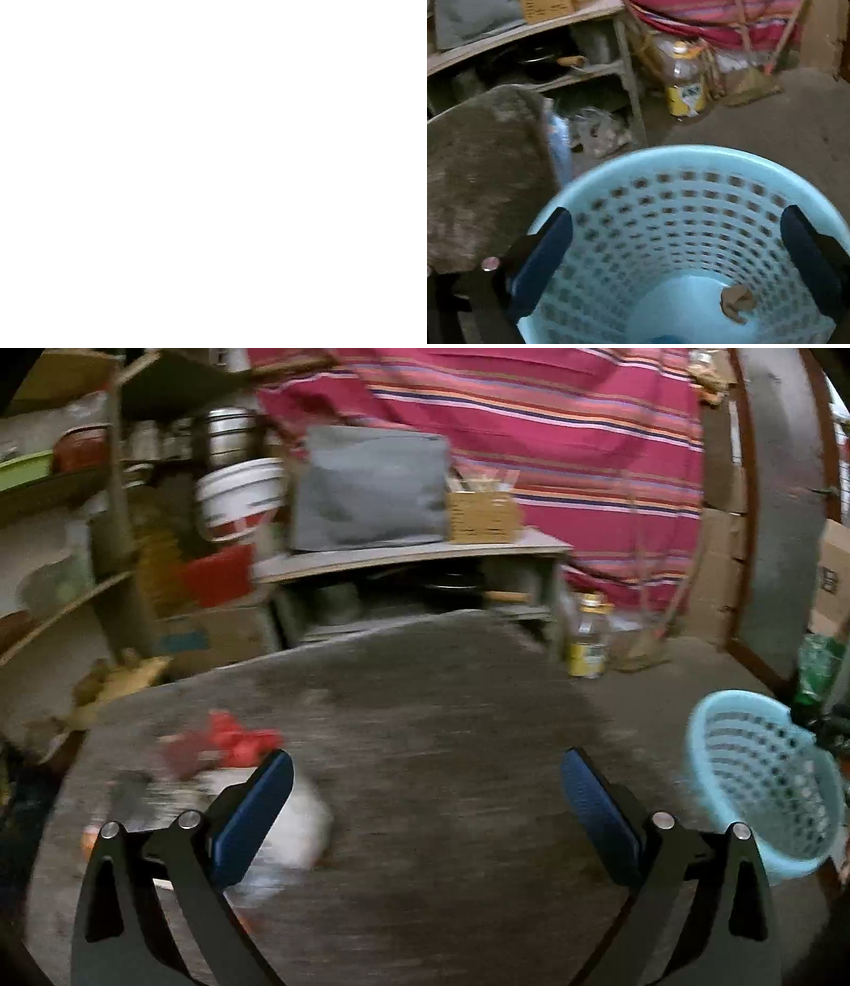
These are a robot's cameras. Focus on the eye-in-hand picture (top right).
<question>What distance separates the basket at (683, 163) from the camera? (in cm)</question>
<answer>25.7cm</answer>
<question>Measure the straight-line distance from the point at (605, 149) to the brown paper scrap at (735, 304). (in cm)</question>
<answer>82.3cm</answer>
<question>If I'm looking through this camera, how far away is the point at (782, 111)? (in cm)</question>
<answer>106.3cm</answer>
